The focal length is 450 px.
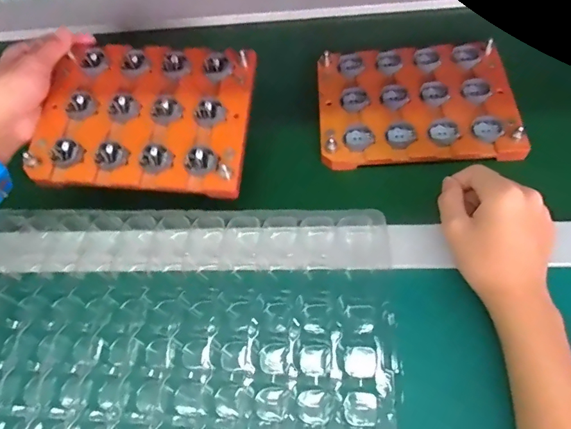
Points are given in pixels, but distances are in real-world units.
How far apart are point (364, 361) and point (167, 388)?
151 mm

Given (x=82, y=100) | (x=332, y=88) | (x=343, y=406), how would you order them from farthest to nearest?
(x=332, y=88) → (x=82, y=100) → (x=343, y=406)

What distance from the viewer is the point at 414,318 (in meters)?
0.337

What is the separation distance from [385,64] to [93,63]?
0.296m

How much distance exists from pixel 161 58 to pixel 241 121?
4.13 inches

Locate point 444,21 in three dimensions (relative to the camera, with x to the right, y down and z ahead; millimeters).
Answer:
(204, -246, 571)

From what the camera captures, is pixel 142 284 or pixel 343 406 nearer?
pixel 343 406

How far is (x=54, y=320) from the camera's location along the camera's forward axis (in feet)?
1.239

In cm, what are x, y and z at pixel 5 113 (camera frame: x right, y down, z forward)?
(-24.1, -8.7, 38.5)

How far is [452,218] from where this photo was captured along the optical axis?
34.1 cm

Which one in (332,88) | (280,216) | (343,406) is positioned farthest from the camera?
(332,88)

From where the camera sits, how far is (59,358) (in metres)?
0.358

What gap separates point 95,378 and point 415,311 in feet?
0.833

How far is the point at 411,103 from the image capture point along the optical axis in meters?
0.448

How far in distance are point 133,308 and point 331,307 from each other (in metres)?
0.167

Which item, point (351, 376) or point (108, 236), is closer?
point (351, 376)

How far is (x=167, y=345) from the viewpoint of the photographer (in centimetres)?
36.2

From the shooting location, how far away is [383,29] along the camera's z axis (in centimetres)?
57.5

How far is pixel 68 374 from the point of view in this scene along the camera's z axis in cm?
35.3

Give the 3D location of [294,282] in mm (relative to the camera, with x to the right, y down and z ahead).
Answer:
(7, 57, 375)

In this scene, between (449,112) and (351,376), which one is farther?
(449,112)

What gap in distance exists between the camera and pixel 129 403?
33.9 cm

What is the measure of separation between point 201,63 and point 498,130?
288 mm
